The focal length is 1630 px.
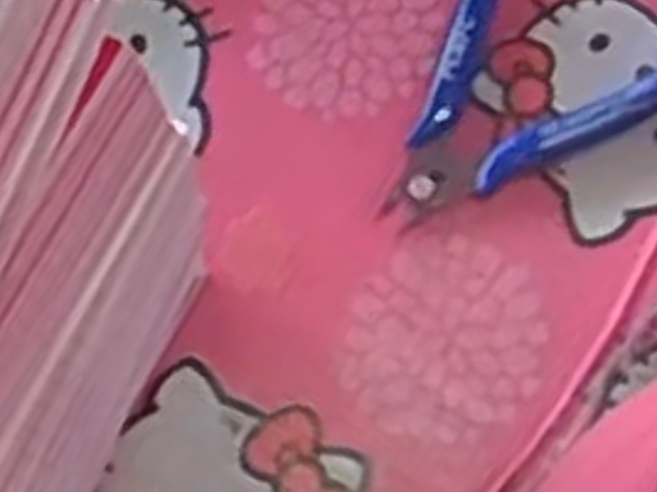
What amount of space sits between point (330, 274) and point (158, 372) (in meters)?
0.064

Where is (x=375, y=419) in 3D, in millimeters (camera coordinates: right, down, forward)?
(15, 55, 520)

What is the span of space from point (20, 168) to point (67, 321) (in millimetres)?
64

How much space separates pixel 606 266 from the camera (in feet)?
1.732

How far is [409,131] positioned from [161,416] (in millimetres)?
123

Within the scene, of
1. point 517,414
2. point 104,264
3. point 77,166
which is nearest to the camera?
point 77,166

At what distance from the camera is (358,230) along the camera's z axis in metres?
0.534

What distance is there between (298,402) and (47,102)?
189 mm

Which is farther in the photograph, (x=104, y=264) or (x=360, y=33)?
(x=360, y=33)

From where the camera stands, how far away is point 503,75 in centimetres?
55.0

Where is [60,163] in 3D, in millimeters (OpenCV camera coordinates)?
(-62, -19, 376)

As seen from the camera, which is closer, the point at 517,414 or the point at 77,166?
the point at 77,166

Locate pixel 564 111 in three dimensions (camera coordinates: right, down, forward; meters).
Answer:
(0.079, -0.045, 0.541)

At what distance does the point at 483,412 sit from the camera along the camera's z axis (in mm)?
517

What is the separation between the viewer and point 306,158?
0.542m

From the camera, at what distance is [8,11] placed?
0.324 meters

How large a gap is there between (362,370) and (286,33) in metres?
0.119

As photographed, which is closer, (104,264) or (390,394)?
(104,264)

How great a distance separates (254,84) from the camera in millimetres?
552

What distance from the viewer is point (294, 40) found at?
55.5 cm

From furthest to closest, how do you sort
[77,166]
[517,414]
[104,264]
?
[517,414] > [104,264] > [77,166]

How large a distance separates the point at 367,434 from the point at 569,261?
8.6cm

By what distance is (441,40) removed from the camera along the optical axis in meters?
0.548
